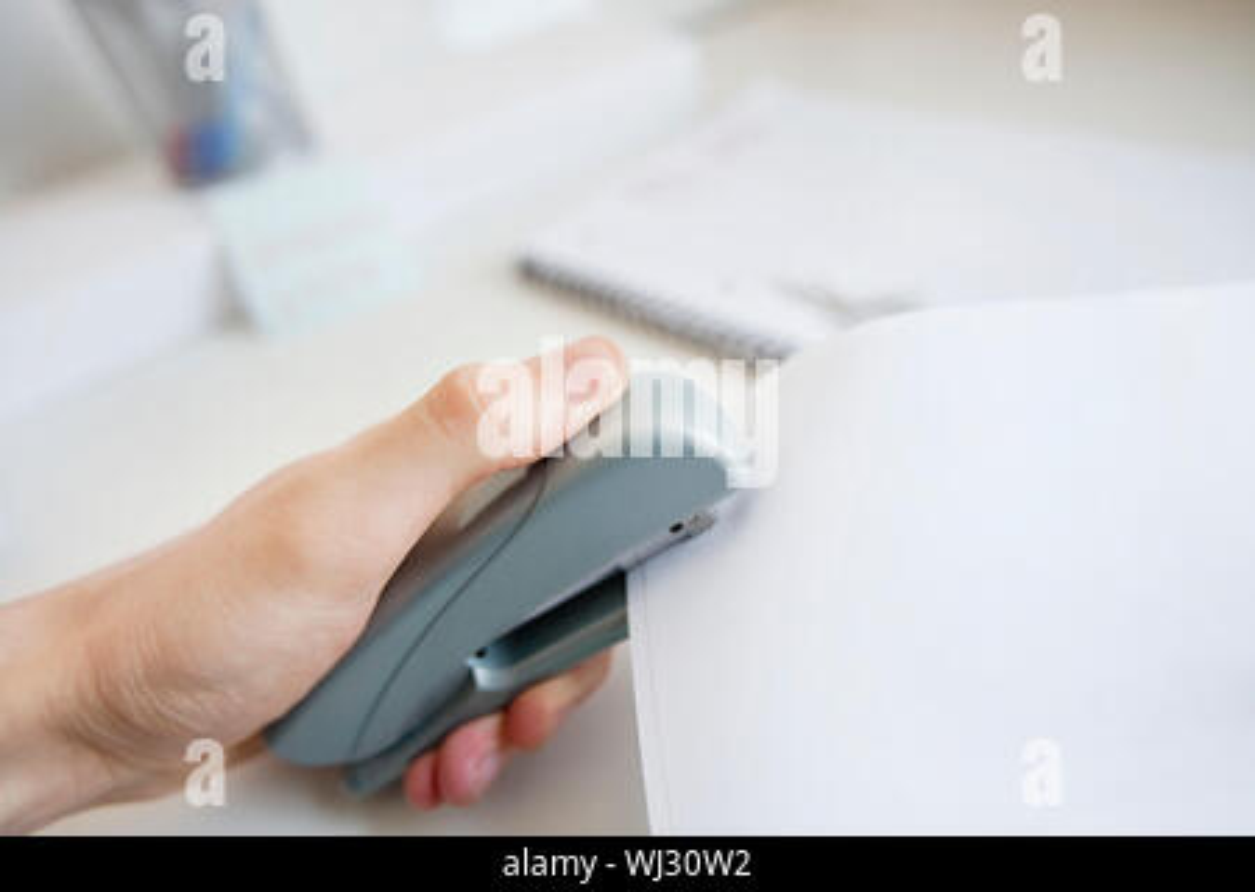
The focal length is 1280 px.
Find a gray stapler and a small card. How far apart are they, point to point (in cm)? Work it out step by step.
Gray stapler: at (517, 583), depth ≈ 28.0 cm
Small card: at (310, 243), depth ≈ 45.8 cm
Offset across the image ≈ 13.6 cm
Depth offset = 45.8 - 28.0 = 17.8 cm
Total distance = √(offset across the image² + depth offset²) = √(13.6² + 17.8²) = 22.4 cm
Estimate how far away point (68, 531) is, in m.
0.387
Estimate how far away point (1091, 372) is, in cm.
27.0
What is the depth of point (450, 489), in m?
0.279
